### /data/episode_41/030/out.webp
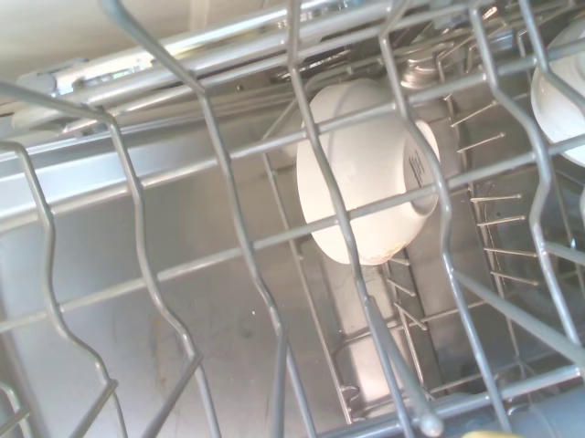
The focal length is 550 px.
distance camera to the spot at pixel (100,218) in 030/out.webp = 43.9 centimetres
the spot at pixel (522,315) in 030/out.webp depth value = 13.5 centimetres
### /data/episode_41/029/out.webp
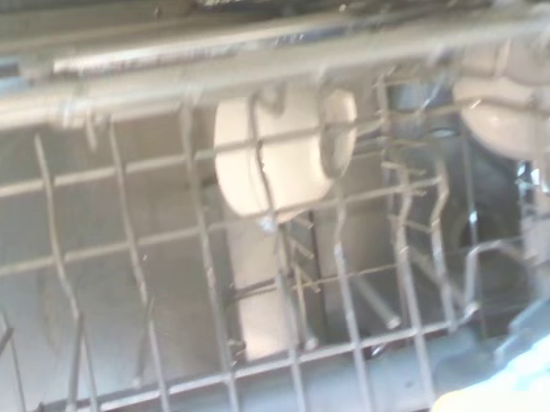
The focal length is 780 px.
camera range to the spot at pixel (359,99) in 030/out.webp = 41.5 centimetres
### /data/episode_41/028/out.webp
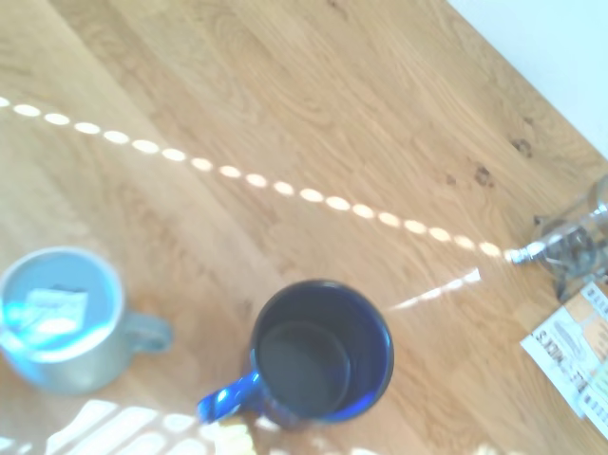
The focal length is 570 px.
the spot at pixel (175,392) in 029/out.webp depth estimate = 39.7 centimetres
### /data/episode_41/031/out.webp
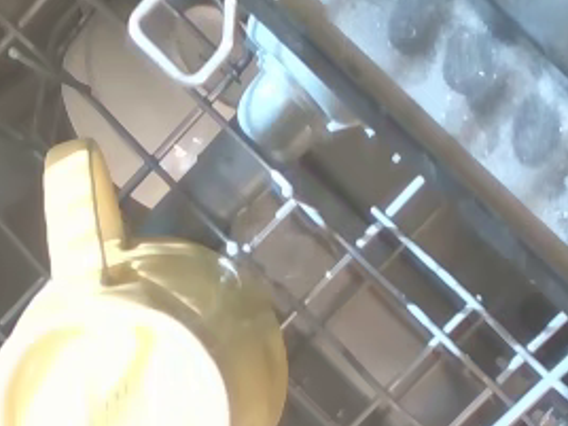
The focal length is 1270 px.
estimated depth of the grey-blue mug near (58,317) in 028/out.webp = 35.9 centimetres
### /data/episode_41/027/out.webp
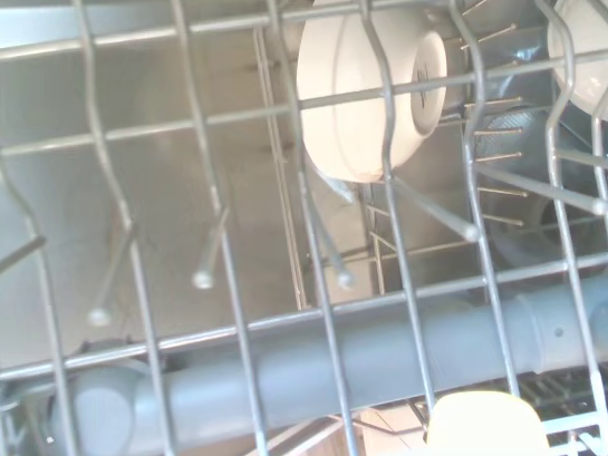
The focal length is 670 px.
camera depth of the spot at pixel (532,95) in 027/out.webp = 63.1 centimetres
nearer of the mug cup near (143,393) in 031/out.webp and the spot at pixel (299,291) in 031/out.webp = the mug cup near (143,393) in 031/out.webp
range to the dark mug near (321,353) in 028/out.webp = 47.0 centimetres
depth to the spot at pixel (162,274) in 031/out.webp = 42.8 centimetres
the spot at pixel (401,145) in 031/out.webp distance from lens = 30.6 centimetres
